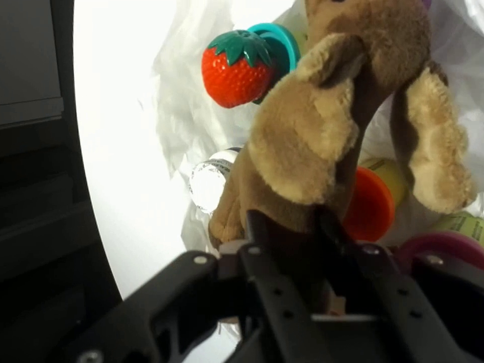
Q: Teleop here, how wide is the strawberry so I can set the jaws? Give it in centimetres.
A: 4.1
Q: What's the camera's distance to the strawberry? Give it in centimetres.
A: 21.0
